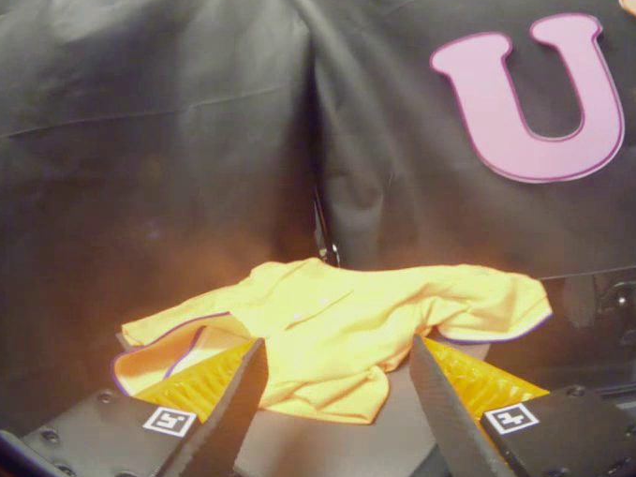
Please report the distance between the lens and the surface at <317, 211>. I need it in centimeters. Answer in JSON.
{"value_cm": 69.8}
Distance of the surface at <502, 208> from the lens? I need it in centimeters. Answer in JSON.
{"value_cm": 45.8}
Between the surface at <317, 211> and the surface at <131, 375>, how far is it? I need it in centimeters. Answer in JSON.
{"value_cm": 54.6}
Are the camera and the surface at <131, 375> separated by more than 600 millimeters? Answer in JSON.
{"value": false}
